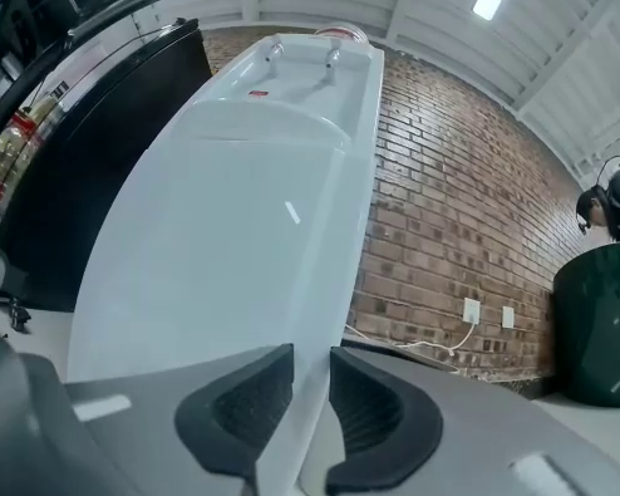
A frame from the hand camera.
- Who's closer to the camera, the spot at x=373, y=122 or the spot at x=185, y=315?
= spot at x=185, y=315
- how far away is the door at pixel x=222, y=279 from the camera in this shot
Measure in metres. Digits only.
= 0.143
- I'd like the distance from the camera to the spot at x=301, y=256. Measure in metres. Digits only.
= 0.144
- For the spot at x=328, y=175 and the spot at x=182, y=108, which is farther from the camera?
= spot at x=182, y=108
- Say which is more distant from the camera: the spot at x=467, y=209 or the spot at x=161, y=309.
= spot at x=467, y=209
